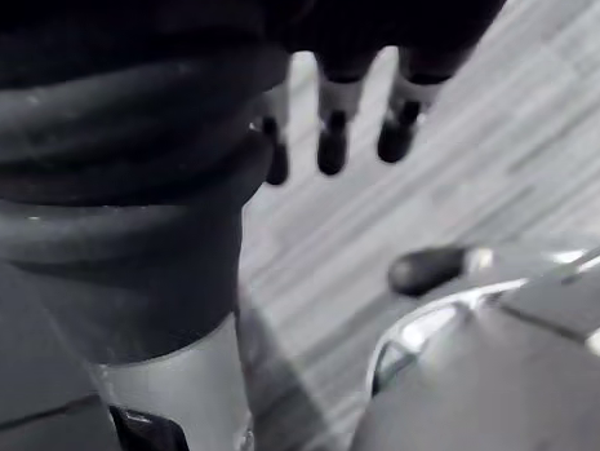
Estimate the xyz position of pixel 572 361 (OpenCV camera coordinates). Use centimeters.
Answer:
(8.1, 4.0, 11.5)

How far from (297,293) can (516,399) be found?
0.473 m

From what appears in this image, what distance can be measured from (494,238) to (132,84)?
1.748 ft

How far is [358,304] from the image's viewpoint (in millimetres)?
544

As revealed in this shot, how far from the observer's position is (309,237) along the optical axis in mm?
577

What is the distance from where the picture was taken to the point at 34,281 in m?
0.062

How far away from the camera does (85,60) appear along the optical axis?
4.4 cm

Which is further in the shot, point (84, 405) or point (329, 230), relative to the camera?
point (329, 230)

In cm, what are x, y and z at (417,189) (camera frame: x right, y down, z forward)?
(16.3, -5.0, 53.4)

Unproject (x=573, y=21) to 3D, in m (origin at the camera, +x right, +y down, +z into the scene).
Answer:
(0.353, -0.263, 0.491)

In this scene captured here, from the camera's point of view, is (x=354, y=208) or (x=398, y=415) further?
(x=354, y=208)

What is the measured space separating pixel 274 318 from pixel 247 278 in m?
0.075

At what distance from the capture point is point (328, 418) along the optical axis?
544 mm

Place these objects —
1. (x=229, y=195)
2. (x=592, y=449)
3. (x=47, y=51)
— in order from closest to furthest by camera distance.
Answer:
1. (x=47, y=51)
2. (x=229, y=195)
3. (x=592, y=449)

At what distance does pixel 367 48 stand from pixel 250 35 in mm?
47

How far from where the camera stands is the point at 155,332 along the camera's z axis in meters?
0.070

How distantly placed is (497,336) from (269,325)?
49.7 cm

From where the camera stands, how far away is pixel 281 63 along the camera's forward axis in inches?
2.68

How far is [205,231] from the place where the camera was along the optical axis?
0.064 meters

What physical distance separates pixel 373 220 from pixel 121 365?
0.498 meters

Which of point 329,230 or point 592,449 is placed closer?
point 592,449

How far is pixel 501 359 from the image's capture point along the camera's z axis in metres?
0.106

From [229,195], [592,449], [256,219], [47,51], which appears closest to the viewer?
[47,51]
